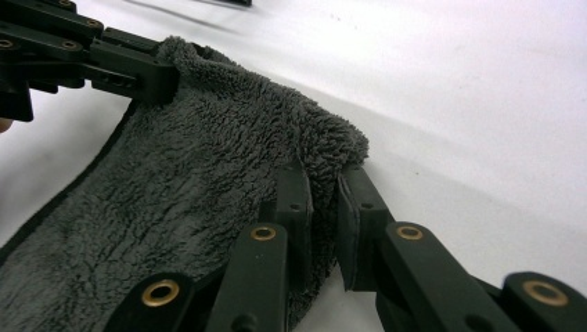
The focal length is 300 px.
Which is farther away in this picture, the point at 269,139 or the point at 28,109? In this photo, of the point at 269,139 and the point at 28,109, the more distant one is the point at 28,109.
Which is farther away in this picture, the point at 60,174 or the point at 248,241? In this photo, of the point at 60,174 and the point at 248,241, the more distant one is the point at 60,174.
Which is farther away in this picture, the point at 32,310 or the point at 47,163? In this photo, of the point at 32,310 and the point at 47,163, the more distant one is the point at 47,163.
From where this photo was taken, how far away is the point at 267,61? Seen from the camera, the point at 267,61 lies at a depth of 18.9 cm.
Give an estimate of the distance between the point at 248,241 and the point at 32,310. The distance separating the point at 248,241 and the point at 32,310 is roughly 11.6 cm.
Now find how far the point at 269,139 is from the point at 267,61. The straight-line distance between the point at 267,61 and the point at 269,139 is 9.1 cm.
